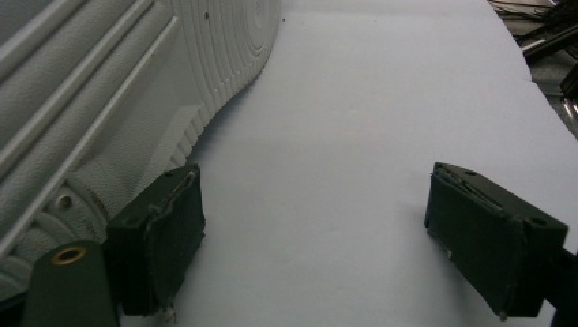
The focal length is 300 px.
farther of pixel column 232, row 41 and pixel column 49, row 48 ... pixel column 232, row 41
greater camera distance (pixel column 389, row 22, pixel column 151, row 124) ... pixel column 389, row 22
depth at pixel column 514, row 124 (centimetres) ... 12.9
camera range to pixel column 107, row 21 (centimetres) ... 6.8
